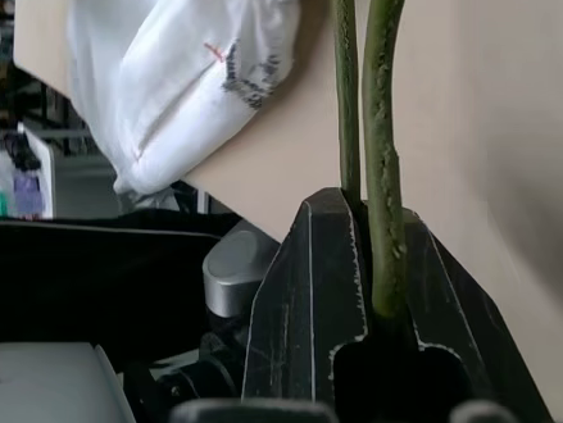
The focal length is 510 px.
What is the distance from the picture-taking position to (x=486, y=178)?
12.2 cm

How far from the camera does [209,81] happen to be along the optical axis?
194mm

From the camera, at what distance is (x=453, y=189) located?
0.130 m

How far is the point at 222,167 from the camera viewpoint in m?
0.241

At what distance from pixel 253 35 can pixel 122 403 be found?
23.8 cm

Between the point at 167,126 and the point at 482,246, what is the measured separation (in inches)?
6.09

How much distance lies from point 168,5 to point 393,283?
18.6cm

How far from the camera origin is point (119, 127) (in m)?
0.293

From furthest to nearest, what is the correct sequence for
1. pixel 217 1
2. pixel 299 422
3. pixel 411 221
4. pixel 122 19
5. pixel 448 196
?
pixel 122 19 > pixel 217 1 > pixel 448 196 > pixel 411 221 > pixel 299 422

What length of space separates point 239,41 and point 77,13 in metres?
0.221

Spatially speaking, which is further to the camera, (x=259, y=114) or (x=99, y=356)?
(x=99, y=356)

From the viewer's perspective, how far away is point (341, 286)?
63 mm

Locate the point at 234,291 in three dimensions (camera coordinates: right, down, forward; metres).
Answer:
(-0.042, 0.073, 0.477)

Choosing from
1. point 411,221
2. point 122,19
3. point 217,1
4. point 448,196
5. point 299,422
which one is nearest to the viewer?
point 299,422

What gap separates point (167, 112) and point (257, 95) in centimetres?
6.5

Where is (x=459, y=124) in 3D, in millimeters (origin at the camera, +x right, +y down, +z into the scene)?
(45, -22, 125)

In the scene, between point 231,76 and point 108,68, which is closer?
point 231,76

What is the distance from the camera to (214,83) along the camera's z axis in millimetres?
191

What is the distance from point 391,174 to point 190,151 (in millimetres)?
175

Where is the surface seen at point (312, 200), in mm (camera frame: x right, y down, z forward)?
(5, -2, 77)

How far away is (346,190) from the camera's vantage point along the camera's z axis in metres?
0.088

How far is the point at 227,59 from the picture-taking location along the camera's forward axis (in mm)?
181

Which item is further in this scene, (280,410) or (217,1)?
(217,1)
